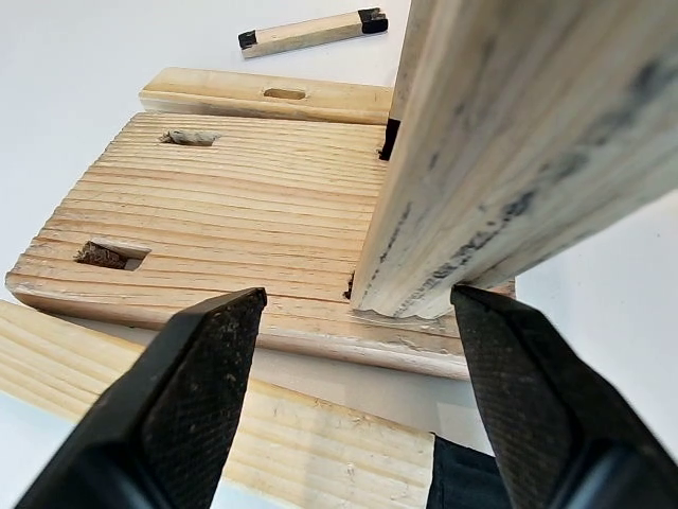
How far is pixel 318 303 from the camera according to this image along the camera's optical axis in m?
0.134

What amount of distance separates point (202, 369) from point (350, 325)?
7.1 cm

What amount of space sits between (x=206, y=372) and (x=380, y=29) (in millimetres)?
334

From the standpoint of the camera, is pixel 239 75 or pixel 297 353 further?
pixel 239 75

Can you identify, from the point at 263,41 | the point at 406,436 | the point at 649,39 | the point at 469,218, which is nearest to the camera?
the point at 649,39

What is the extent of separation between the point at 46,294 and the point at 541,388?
18.9cm

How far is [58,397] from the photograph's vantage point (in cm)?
12.8

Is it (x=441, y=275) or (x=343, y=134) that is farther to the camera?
(x=343, y=134)

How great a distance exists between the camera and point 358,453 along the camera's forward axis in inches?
4.54

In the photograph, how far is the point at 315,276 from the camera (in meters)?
0.141

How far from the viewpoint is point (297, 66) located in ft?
0.918

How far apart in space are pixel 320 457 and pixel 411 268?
0.251 ft

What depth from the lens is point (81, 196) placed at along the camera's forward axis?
0.169 m

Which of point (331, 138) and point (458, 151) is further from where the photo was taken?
point (331, 138)

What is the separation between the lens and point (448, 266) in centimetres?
8.5

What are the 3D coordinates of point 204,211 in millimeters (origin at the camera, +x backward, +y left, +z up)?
(-162, 72, 32)

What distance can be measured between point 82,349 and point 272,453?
93 mm

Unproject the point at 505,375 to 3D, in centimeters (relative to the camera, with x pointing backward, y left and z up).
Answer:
(-6.7, -3.3, -2.1)

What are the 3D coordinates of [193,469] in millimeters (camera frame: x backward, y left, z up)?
(-60, 29, -36)

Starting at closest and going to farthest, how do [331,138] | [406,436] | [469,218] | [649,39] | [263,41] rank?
[649,39] → [469,218] → [406,436] → [331,138] → [263,41]

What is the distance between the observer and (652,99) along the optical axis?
4.5cm

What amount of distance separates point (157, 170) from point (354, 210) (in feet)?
0.375

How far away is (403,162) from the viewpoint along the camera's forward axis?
61mm
